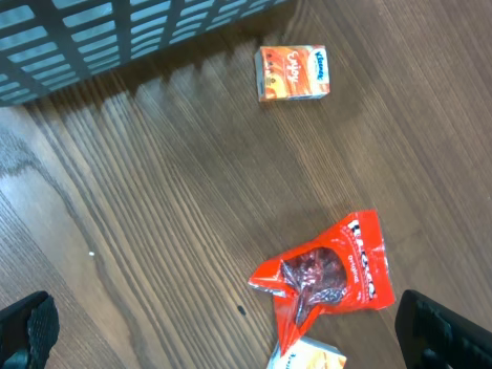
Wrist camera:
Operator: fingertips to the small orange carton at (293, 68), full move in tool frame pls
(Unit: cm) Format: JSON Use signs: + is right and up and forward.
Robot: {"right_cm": 7, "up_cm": 3, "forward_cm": 30}
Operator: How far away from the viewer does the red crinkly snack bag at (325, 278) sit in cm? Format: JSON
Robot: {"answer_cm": 34}
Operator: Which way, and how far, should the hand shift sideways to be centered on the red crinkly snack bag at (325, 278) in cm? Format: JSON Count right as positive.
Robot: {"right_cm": 10}
